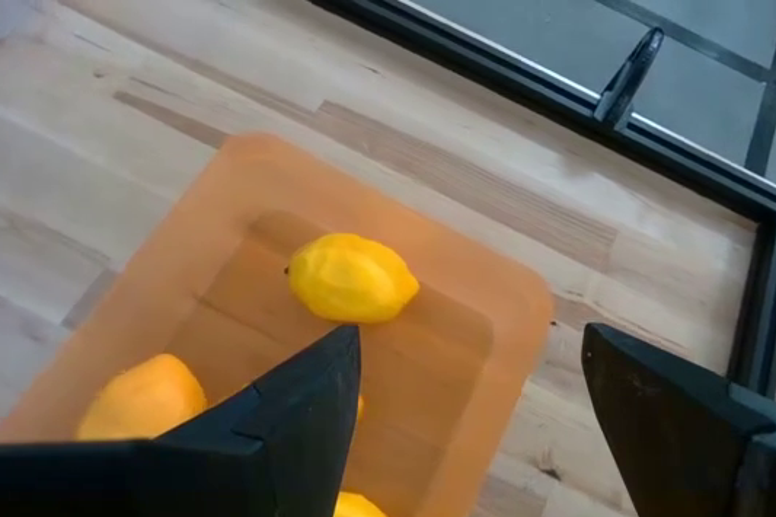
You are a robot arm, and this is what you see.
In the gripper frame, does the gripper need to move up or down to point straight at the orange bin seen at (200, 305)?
down
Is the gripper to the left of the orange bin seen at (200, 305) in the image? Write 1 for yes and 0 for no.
0
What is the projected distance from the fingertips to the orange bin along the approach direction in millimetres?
about 152 millimetres
